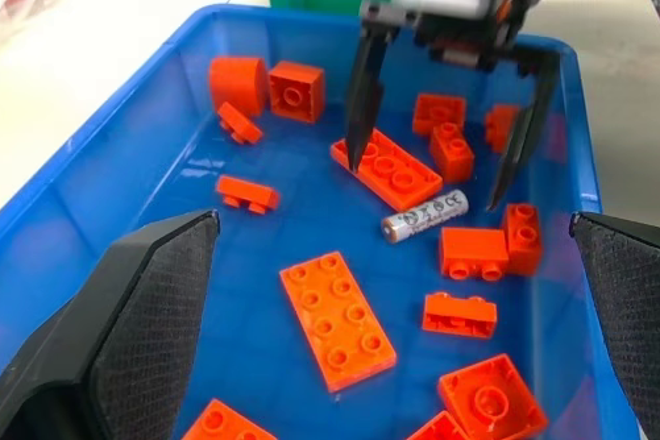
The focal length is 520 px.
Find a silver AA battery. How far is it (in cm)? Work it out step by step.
Location: (435, 211)
Opposite edges: (384, 233), (467, 199)
Span in the image = √((467 - 384)² + (233 - 199)²) = 90 px
Real span ≈ 4.7 cm
Depth = focal length · real span / span in the image = 520 · 4.7 / 90 = 27.2 cm
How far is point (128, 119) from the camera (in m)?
0.267
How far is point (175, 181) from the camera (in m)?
0.303
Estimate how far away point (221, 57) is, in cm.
34.5
